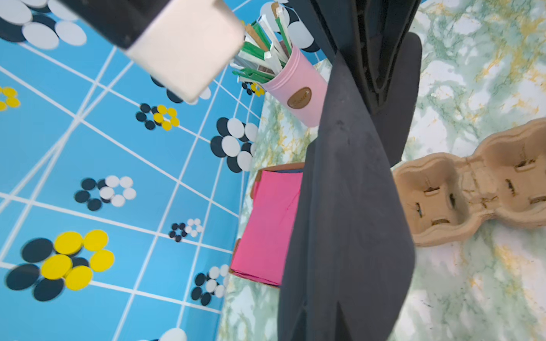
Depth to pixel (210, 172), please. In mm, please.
684 millimetres.
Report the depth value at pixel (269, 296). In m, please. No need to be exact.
0.49 metres.
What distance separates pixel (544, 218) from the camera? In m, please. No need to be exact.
0.21 metres.
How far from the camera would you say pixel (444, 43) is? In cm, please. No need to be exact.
43 centimetres.
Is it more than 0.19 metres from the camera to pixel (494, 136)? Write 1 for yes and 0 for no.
1
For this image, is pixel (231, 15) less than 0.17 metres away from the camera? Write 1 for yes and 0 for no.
1
